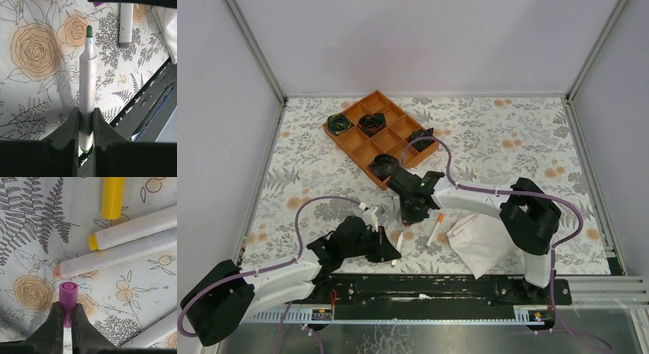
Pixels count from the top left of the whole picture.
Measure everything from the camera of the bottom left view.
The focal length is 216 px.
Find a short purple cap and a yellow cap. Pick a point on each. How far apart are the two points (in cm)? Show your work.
Short purple cap: at (68, 291), depth ≈ 13.4 cm
Yellow cap: at (113, 191), depth ≈ 12.8 cm
Difference in the image plane ≈ 6.5 cm
Depth difference = 13.4 - 12.8 = 0.6 cm
Total distance = sqrt(difference in the image plane^2 + depth difference^2) = sqrt(6.5^2 + 0.6^2) = 6.5 cm
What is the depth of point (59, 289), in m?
0.138
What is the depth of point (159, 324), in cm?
17.8
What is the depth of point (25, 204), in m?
0.153
